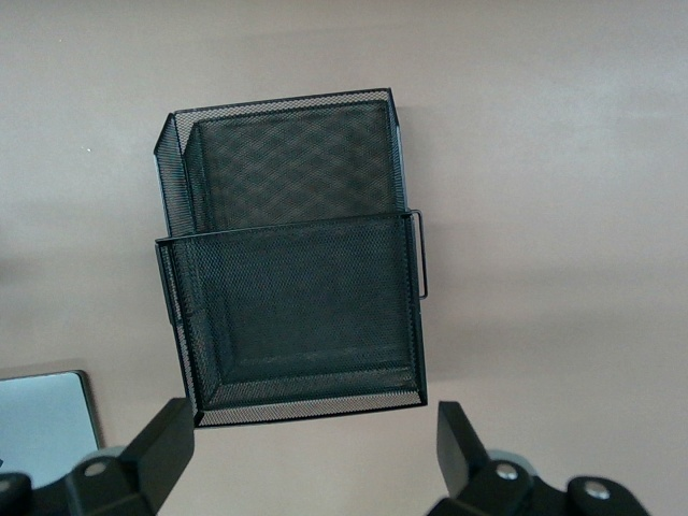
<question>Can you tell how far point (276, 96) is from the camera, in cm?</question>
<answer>52.0 cm</answer>
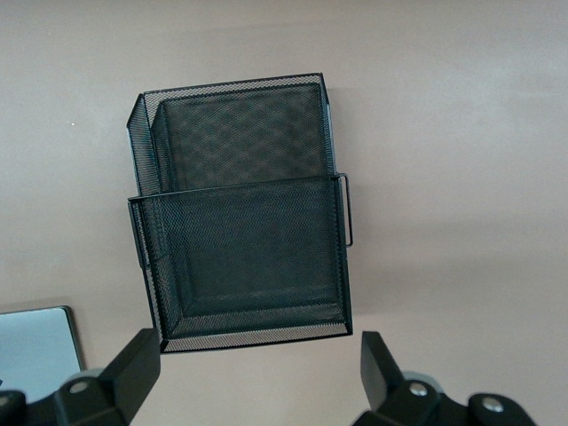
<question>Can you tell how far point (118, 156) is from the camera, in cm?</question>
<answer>53.9 cm</answer>
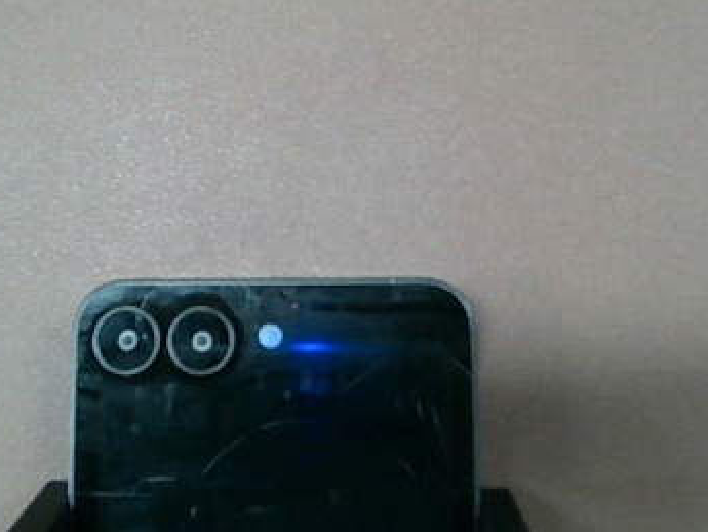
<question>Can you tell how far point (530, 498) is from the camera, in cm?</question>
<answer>15.5 cm</answer>
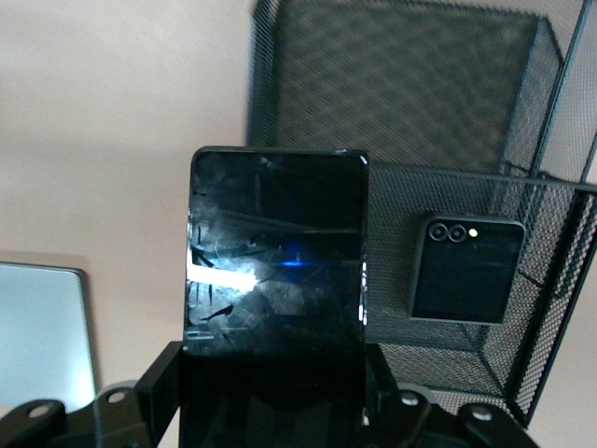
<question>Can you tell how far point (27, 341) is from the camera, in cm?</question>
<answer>46.0 cm</answer>
